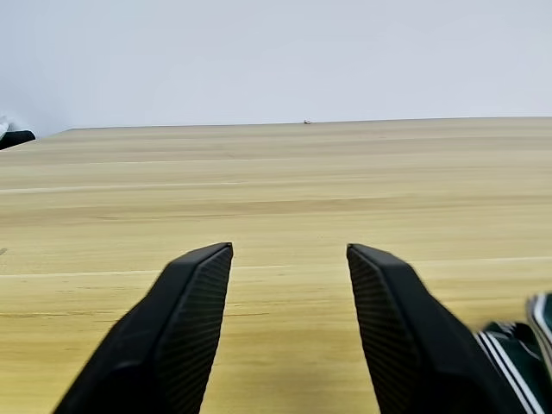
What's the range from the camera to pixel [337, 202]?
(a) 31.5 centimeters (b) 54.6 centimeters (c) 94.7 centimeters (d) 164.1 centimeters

(a)

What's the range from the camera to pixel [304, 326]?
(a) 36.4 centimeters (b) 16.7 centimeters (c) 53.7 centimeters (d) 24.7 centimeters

(b)

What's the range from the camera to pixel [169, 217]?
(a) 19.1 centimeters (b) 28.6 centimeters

(b)

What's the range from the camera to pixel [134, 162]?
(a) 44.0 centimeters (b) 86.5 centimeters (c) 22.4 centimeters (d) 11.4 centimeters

(a)

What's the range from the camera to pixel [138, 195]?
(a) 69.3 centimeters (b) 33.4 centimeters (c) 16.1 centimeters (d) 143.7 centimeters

(b)

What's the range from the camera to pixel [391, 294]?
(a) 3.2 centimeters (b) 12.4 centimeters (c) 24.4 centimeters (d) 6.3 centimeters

(d)

